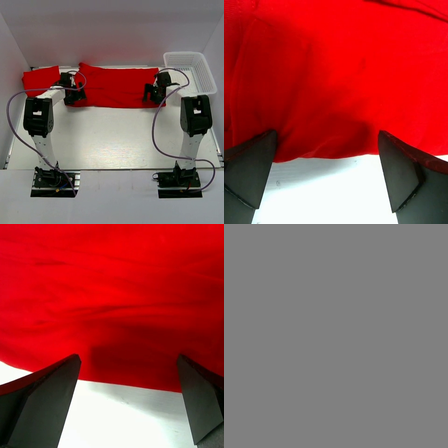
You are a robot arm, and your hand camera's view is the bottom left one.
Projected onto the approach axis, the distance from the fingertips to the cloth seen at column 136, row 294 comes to 3.3 cm.
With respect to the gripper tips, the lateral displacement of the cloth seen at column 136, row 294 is 0.6 cm to the right.
